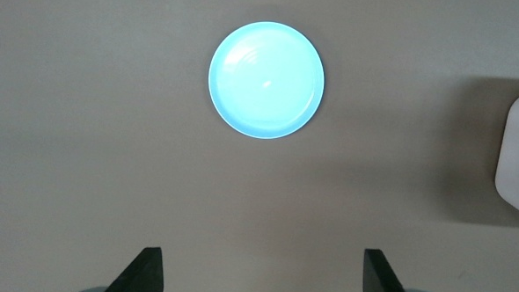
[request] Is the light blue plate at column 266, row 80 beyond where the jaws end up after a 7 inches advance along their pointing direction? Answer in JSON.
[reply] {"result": true}
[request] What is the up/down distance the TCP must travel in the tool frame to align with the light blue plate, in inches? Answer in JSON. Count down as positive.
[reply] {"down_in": -4.9}
